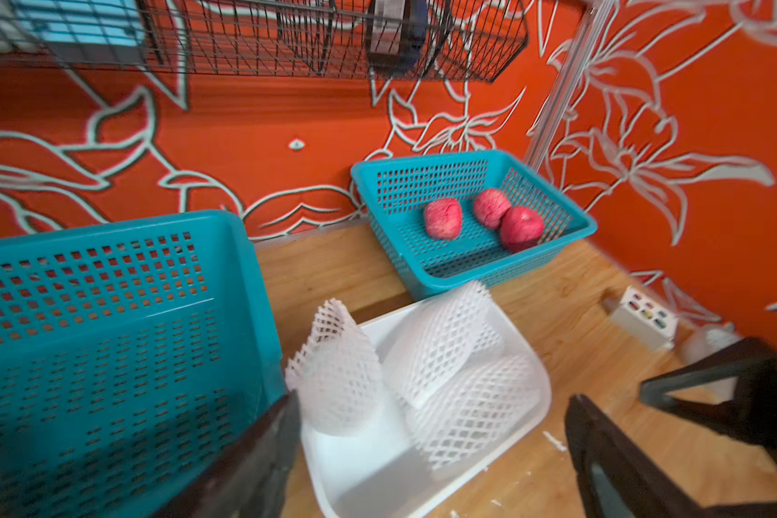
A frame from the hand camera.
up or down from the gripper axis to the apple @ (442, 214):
down
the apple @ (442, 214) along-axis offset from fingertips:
41.6 centimeters
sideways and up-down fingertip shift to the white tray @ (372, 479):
5.7 centimeters to the left, then 22.9 centimeters down
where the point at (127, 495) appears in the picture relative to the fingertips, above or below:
below
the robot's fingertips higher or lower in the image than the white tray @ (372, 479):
higher
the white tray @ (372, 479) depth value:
28.4 centimeters
